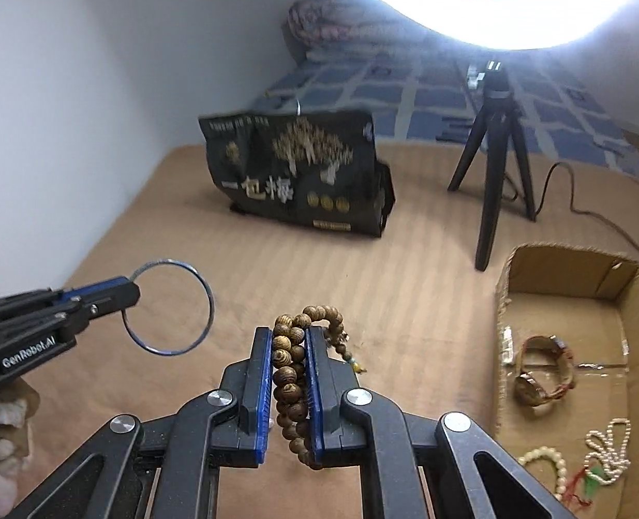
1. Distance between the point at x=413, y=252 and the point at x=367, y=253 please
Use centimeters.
about 5.1 centimeters
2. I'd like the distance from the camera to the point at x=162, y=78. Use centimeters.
about 54.5 centimeters
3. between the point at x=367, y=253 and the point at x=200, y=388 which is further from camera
the point at x=367, y=253
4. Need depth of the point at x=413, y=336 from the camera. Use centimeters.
about 27.8 centimeters
